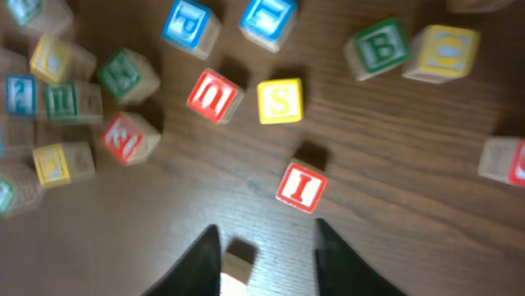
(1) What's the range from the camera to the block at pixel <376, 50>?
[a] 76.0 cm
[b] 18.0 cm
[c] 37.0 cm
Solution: b
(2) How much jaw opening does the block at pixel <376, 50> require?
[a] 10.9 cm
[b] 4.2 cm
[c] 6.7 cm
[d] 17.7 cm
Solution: b
